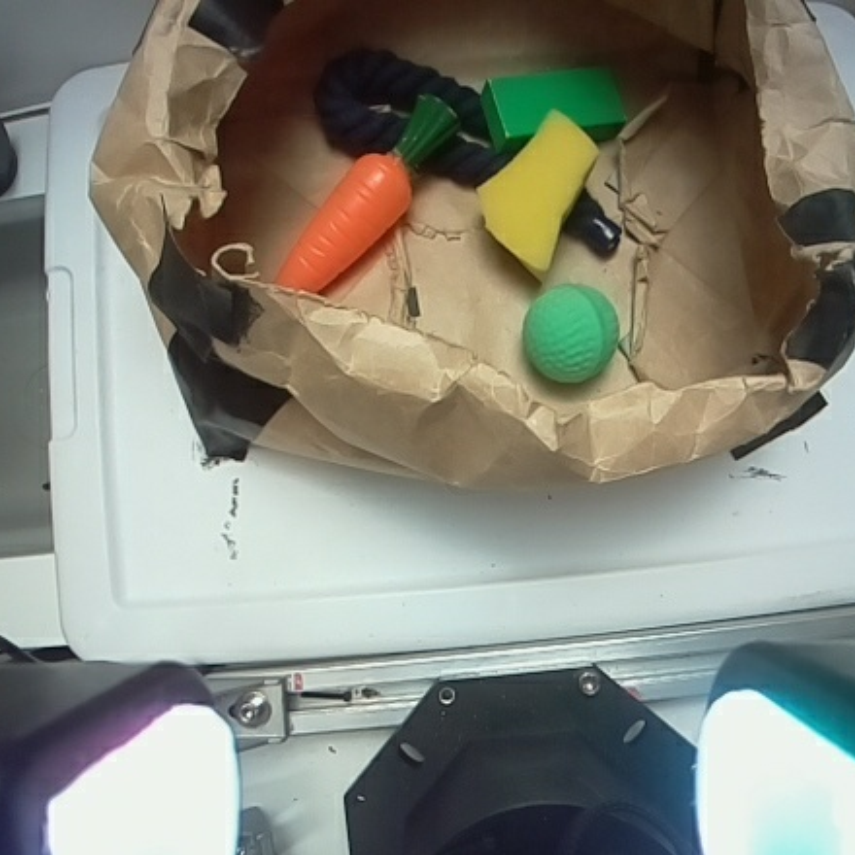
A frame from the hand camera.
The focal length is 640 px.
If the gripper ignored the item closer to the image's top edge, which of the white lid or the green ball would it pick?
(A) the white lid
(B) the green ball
(A) the white lid

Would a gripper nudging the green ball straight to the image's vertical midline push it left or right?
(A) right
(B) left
(B) left

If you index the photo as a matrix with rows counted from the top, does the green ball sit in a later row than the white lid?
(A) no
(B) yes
(A) no

